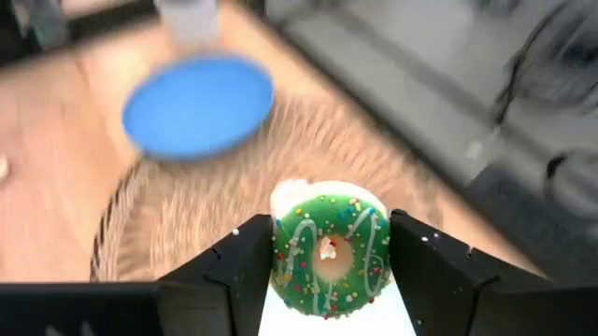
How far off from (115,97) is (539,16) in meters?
2.551

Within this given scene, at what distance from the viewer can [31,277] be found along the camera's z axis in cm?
30.6

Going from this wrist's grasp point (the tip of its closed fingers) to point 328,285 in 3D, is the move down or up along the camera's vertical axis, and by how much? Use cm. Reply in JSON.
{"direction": "down", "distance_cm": 1.7}

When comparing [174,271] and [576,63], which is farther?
[576,63]

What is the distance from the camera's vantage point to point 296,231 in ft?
0.301

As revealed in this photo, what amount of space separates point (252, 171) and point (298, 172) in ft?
0.182

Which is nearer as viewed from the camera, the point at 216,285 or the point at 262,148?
the point at 216,285

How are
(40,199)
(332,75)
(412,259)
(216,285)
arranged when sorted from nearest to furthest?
(216,285) < (412,259) < (40,199) < (332,75)

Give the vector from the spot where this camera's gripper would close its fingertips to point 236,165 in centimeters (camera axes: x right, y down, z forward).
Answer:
(-8.9, -2.4, 26.4)

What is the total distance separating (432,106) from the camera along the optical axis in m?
1.628

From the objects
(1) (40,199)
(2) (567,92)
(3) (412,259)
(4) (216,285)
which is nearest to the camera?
(4) (216,285)

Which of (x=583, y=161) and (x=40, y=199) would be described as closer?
(x=40, y=199)

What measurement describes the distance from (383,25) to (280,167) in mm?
2027

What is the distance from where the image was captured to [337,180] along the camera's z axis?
0.361 m

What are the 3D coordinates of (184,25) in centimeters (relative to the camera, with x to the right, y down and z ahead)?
(-18.6, -23.2, 48.2)

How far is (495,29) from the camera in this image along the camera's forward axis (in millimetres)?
2007

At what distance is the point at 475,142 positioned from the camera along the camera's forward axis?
4.857ft

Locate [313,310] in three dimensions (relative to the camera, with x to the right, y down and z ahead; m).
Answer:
(0.004, 0.044, 0.094)

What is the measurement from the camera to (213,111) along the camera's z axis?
0.411m

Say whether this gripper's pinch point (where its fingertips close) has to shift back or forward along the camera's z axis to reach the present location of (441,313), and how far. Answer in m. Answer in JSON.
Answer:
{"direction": "back", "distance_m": 0.038}

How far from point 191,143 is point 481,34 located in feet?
7.417

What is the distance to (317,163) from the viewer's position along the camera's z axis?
374mm

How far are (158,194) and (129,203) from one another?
0.033m

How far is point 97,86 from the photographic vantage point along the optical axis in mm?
461

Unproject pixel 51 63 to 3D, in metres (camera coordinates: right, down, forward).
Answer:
(-0.409, -0.176, 0.493)

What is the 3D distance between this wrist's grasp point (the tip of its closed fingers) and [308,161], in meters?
0.269

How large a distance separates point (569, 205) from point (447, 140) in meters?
0.551
